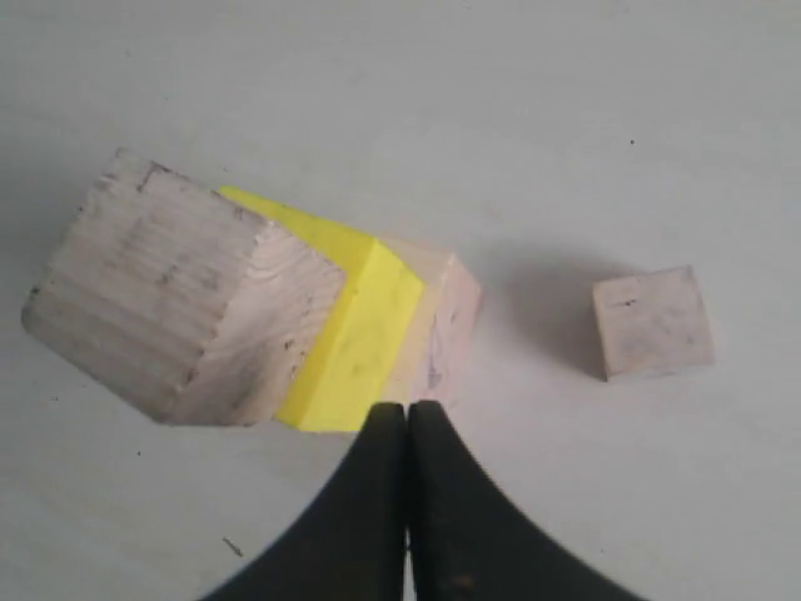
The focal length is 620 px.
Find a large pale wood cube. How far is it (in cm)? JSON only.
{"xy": [177, 294], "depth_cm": 13.5}
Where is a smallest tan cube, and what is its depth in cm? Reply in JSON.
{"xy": [652, 313], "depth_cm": 24.8}
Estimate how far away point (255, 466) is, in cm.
32.6
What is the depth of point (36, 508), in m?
0.361
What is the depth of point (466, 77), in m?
0.344
